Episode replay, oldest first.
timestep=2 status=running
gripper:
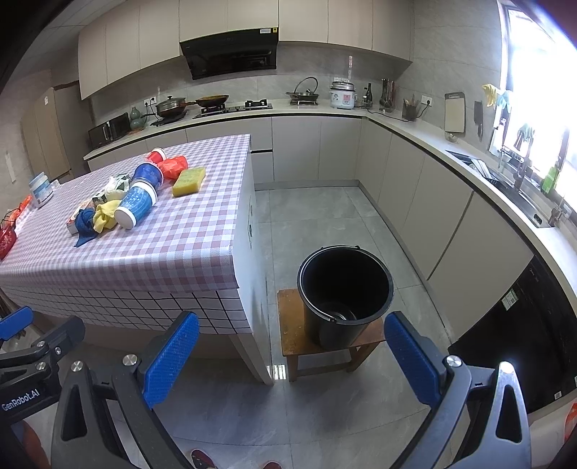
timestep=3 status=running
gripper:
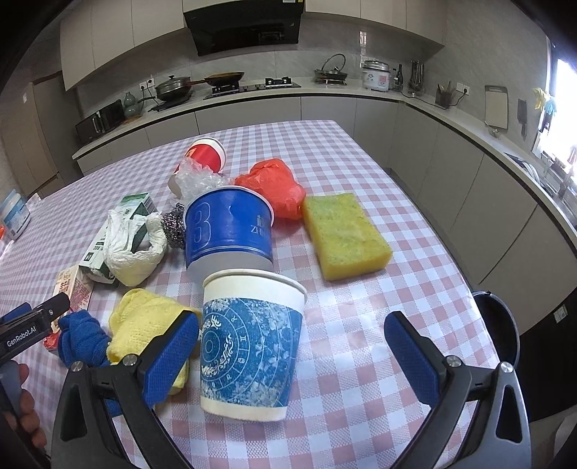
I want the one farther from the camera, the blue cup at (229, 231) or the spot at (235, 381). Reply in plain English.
The blue cup at (229, 231) is further away.
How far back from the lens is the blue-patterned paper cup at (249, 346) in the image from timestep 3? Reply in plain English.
The camera is 10.5 centimeters from the blue-patterned paper cup at (249, 346) in the image from timestep 3.
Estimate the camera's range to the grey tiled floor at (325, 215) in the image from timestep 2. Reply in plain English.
The depth is 181.6 centimeters.
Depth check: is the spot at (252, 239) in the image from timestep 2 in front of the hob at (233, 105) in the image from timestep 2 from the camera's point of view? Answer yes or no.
yes
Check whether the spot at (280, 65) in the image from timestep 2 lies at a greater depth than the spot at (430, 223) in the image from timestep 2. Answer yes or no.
yes
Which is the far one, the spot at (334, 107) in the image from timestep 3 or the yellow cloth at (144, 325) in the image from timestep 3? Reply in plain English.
Probably the spot at (334, 107) in the image from timestep 3.
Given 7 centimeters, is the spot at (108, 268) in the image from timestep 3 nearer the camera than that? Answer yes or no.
no
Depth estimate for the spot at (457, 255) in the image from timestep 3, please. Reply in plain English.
I'd estimate 117.5 centimeters.
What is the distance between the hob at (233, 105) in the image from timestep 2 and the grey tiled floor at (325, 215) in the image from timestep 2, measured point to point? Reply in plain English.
Roughly 143.2 centimeters in a straight line.
